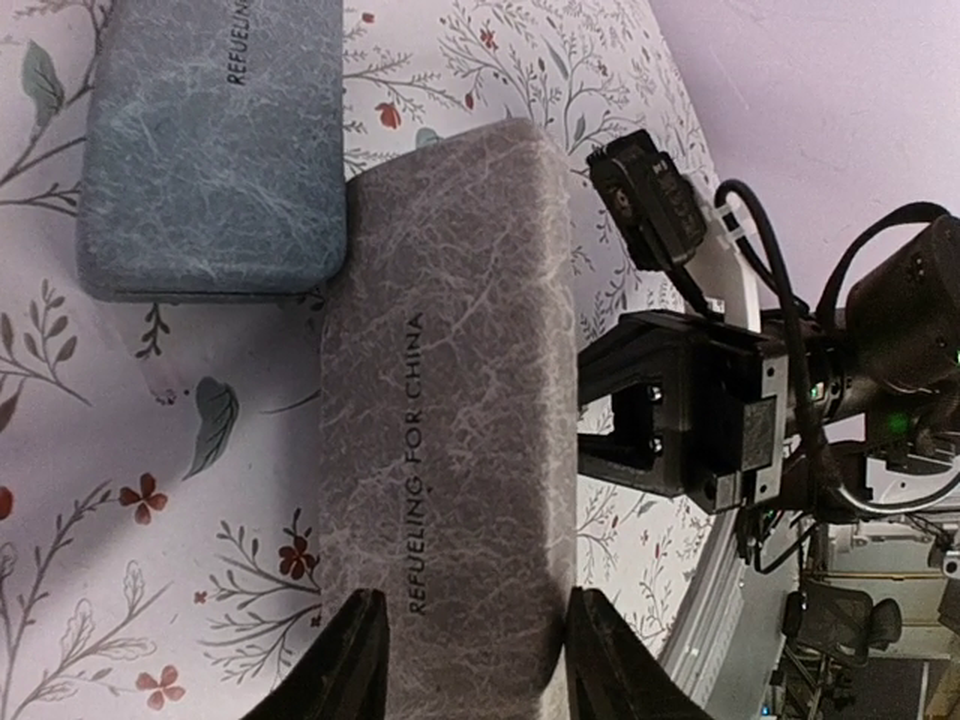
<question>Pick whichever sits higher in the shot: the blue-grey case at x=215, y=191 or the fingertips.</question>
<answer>the blue-grey case at x=215, y=191</answer>
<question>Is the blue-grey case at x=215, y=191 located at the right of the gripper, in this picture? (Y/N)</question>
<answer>N</answer>
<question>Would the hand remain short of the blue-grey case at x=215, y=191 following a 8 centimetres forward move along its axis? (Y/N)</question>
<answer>N</answer>
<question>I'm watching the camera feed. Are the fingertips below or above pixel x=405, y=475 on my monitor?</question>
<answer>below</answer>
